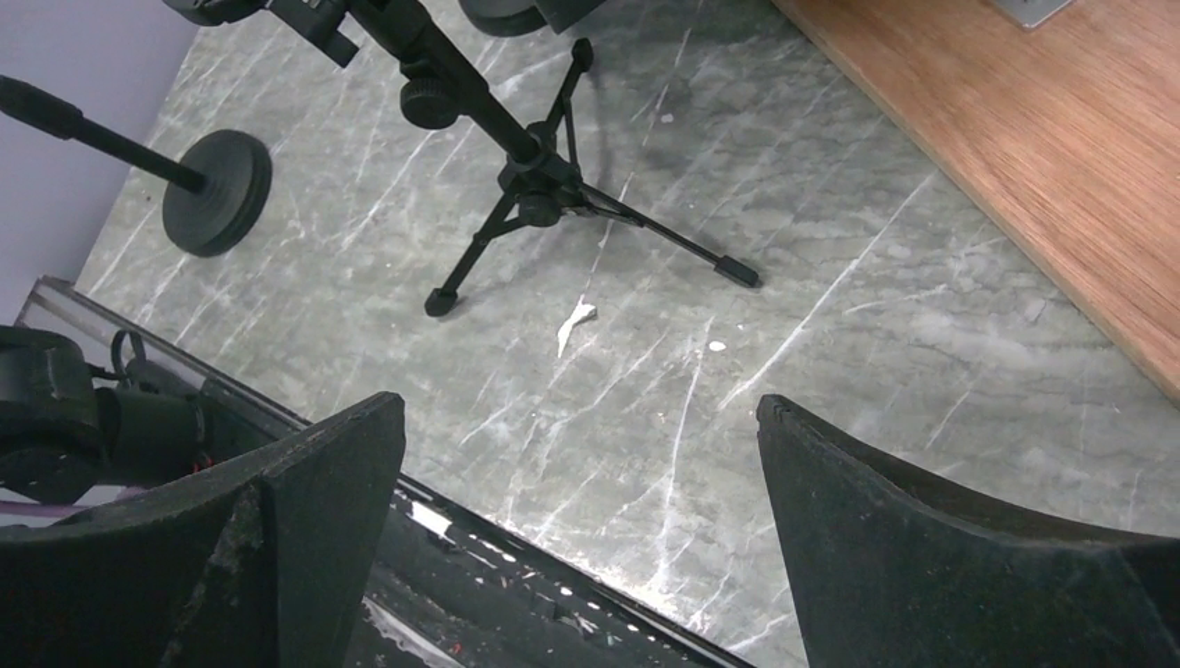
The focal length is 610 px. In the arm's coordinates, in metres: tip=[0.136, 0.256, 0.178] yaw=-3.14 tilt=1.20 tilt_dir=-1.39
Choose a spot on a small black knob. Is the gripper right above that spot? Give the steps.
Small black knob: pixel (427, 103)
Going straight down, the gripper lands at: (730, 459)
Error right in the picture ≈ -0.070 m
Error up in the picture ≈ 0.119 m
Picture right, in the arm's axes = (cos(yaw), sin(yaw)) = (cos(-3.14), sin(-3.14)) = (-1.000, -0.002)
Picture up, in the arm's axes = (-sin(yaw), cos(yaw)) = (0.002, -1.000)
Move = error right × picture right + error up × picture up = -0.070 × (-1.000, -0.002) + 0.119 × (0.002, -1.000) = (0.070, -0.119) m
New position = tip + move = (0.136, 0.256) + (0.070, -0.119) = (0.206, 0.137) m
Length of the move = √(0.070² + (-0.119)²) = 0.138 m
Lined up (within 0.02 m)? 0.138 ≥ 0.02, so no
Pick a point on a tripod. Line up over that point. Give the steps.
Tripod: pixel (547, 188)
Going straight down, the gripper lands at: (730, 459)
Error right in the picture ≈ -0.072 m
Error up in the picture ≈ 0.132 m
Picture right, in the arm's axes = (cos(yaw), sin(yaw)) = (cos(-3.14), sin(-3.14)) = (-1.000, -0.002)
Picture up, in the arm's axes = (-sin(yaw), cos(yaw)) = (0.002, -1.000)
Move = error right × picture right + error up × picture up = -0.072 × (-1.000, -0.002) + 0.132 × (0.002, -1.000) = (0.072, -0.132) m
New position = tip + move = (0.136, 0.256) + (0.072, -0.132) = (0.208, 0.124) m
Length of the move = √(0.072² + (-0.132)²) = 0.150 m
Lined up to begin with (within 0.02 m)? 0.150 ≥ 0.02, so no
